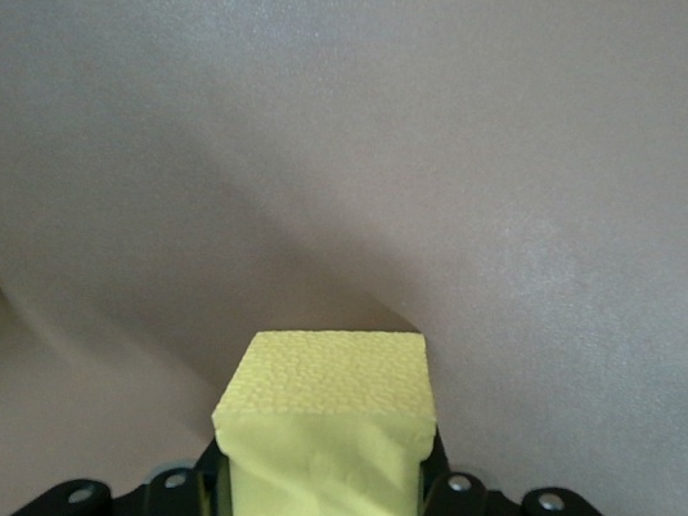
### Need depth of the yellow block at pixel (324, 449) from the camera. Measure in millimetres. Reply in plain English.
The yellow block at pixel (324, 449) sits about 123 millimeters away.

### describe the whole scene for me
A pale yellow block with a bumpy top face sits at the bottom centre, between black gripper parts with round metal fasteners. Behind it is a plain greyish-beige surface with a soft shadow stretching to the upper left. Nothing else is clearly in view.

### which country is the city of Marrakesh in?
Morocco

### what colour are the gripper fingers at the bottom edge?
Black

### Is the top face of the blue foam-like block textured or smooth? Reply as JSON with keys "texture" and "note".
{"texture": "bumpy, textured", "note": "the block is yellow, not blue"}

